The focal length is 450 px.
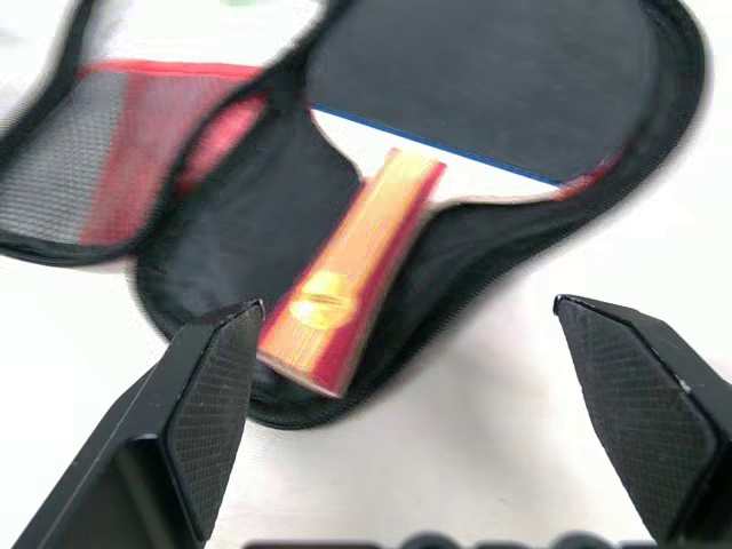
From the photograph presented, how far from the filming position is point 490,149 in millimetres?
188

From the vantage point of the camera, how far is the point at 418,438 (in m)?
0.148

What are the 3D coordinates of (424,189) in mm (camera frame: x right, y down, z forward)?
(24, -31, 167)

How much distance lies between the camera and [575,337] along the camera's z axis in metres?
0.097

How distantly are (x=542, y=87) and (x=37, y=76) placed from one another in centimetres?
27.5

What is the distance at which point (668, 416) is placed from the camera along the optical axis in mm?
67

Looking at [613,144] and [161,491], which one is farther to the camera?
[613,144]

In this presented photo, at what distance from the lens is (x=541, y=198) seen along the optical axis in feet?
0.578

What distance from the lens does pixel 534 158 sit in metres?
0.184

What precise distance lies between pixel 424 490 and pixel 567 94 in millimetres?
175

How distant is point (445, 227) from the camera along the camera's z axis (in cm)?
17.2

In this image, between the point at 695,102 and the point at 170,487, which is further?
the point at 695,102

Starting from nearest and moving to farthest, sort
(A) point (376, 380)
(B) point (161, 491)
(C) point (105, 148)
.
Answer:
(B) point (161, 491) < (A) point (376, 380) < (C) point (105, 148)

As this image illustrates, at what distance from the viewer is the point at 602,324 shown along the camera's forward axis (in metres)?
0.086

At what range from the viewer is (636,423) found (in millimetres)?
74

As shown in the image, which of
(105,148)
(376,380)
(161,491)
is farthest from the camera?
(105,148)

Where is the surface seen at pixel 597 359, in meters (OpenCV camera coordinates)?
(0.047, 0.017, 0.088)

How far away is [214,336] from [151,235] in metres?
0.131

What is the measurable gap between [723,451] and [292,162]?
0.571 ft

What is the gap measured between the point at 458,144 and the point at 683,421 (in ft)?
0.484

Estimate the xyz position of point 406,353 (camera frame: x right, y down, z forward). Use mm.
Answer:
(16, 28, 158)

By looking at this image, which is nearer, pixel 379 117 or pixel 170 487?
pixel 170 487
